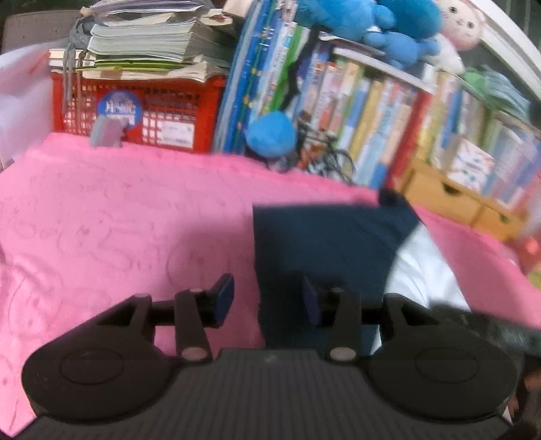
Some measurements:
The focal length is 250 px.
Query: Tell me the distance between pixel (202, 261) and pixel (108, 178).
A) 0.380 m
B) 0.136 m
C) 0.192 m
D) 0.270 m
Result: C) 0.192 m
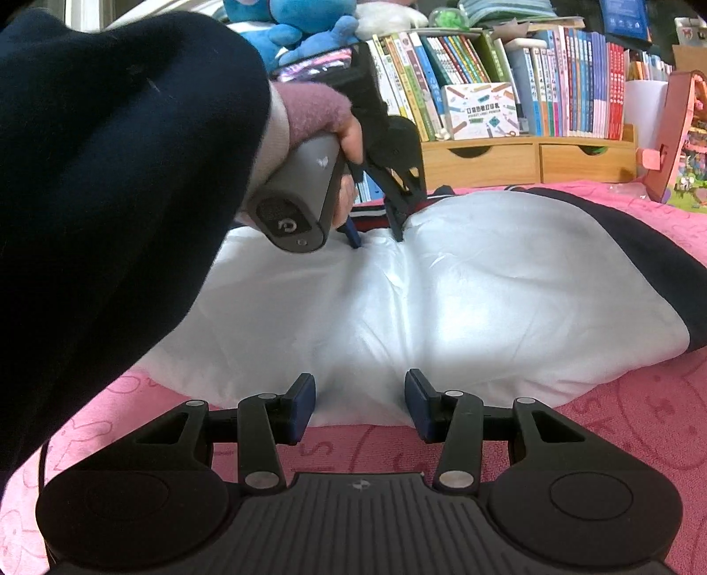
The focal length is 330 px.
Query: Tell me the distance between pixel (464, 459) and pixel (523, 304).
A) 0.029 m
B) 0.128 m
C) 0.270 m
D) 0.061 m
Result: B) 0.128 m
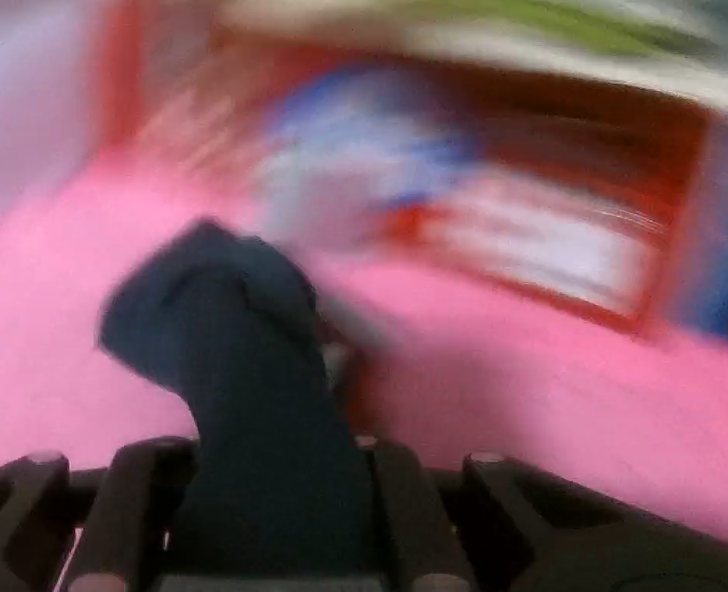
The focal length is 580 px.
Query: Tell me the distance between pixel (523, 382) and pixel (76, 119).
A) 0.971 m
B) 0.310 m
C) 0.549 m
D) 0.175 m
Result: B) 0.310 m
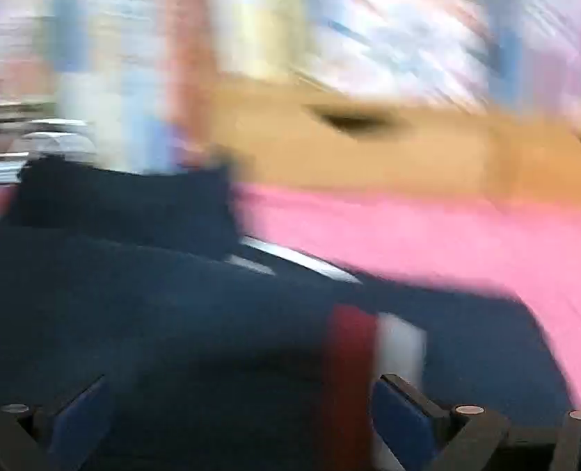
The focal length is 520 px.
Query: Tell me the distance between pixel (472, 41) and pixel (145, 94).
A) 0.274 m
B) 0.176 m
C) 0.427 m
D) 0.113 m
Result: A) 0.274 m
